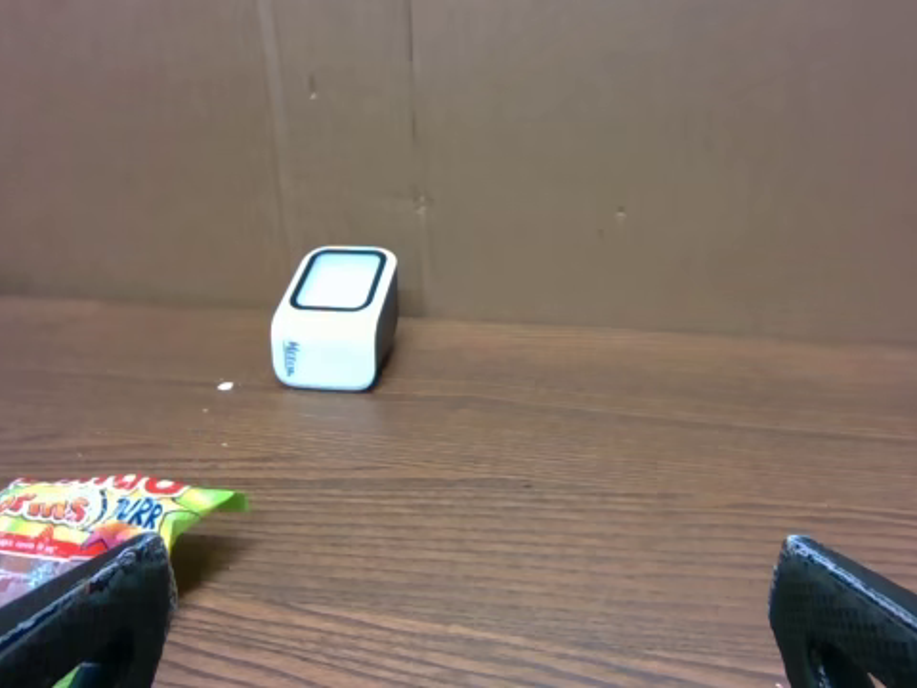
Seen from the camera, the packet at (x=56, y=524) lies at a depth of 12 inches.
To line up with the packet at (x=56, y=524), the gripper must shift left.
